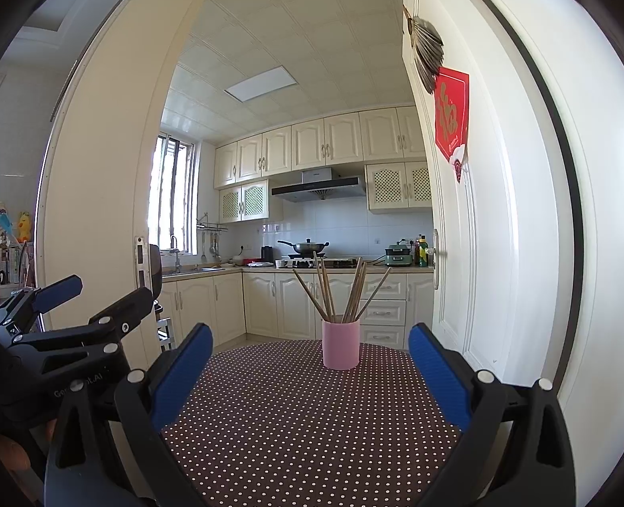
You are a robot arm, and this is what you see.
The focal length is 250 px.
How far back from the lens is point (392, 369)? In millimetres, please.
about 460 mm
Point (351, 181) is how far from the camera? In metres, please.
about 2.071 m
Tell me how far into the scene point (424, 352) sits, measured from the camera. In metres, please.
about 0.092 m
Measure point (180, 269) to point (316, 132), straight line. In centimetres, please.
about 191.7 cm
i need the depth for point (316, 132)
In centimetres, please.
about 223.2 cm
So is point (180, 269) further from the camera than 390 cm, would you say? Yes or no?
no
